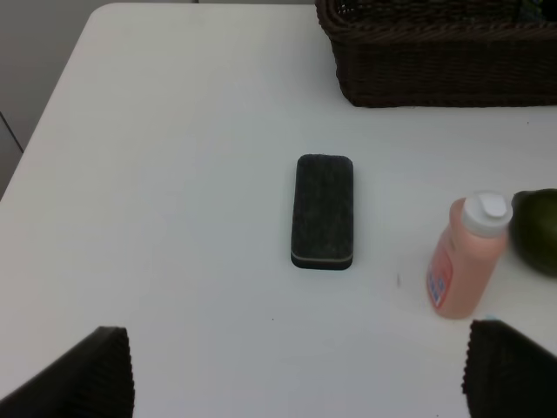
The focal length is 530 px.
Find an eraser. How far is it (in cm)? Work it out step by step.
Position in the image: (323, 212)
Edges: (293, 211), (352, 212)
Span in the image = sqrt((352 - 293)^2 + (212 - 211)^2) = 59 px
Actual span: about 4.2 cm
Distance from the camera = focal length * actual span / span in the image = 530 * 4.2 / 59 = 37.7 cm
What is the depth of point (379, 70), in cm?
42.5
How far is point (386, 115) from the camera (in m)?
0.450
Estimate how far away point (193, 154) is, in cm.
43.3
